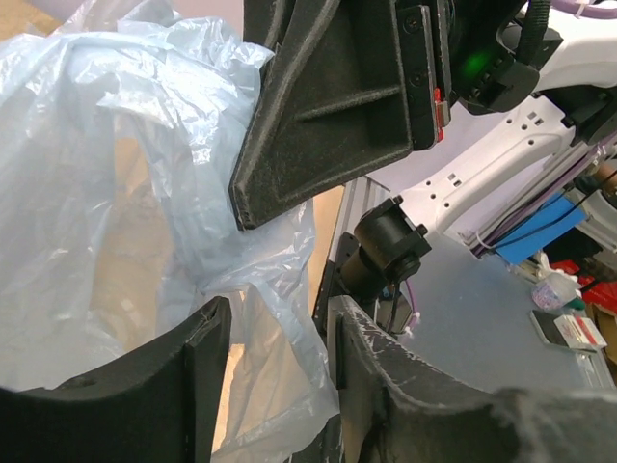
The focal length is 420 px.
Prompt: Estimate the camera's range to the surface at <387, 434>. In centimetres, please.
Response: 6.8 cm

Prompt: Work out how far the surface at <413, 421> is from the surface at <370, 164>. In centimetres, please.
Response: 10.3 cm

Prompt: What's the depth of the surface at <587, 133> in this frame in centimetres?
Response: 43.0 cm

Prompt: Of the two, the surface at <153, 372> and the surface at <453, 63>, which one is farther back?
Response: the surface at <453, 63>

